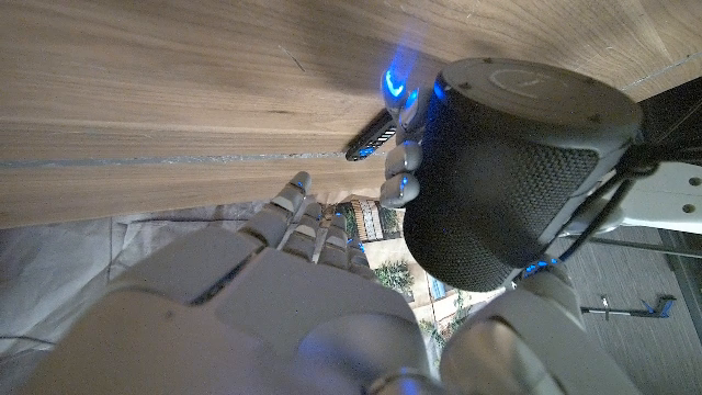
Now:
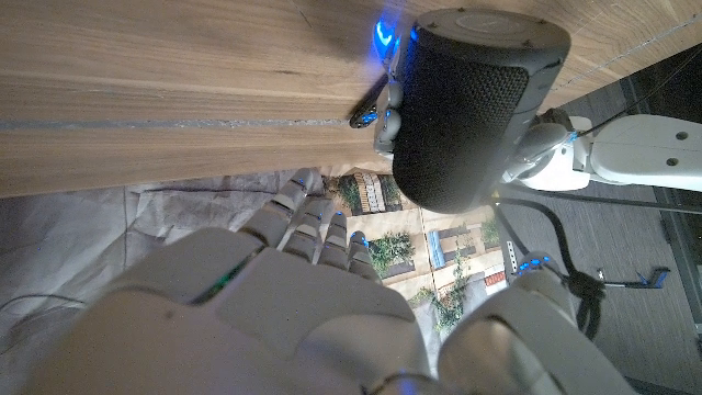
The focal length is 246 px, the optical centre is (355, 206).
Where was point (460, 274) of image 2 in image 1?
[461, 305]
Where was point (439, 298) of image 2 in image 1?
[439, 331]
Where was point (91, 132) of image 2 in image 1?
[73, 169]
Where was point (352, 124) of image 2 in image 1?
[349, 157]
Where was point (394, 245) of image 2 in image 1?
[392, 274]
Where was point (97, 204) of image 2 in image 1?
[81, 236]
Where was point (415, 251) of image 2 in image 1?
[414, 281]
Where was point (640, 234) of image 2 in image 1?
[642, 260]
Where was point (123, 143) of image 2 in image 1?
[108, 178]
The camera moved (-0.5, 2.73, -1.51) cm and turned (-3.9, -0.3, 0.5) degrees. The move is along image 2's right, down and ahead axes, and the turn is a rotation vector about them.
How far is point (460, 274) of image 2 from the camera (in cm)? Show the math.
In image 1: (461, 305)
Lens distortion: small, but non-square pixels can throw off triangulation
Estimated depth ~ 90.2 cm
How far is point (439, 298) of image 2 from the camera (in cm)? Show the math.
In image 1: (439, 331)
Lens distortion: small, but non-square pixels can throw off triangulation
Estimated depth ~ 81.9 cm
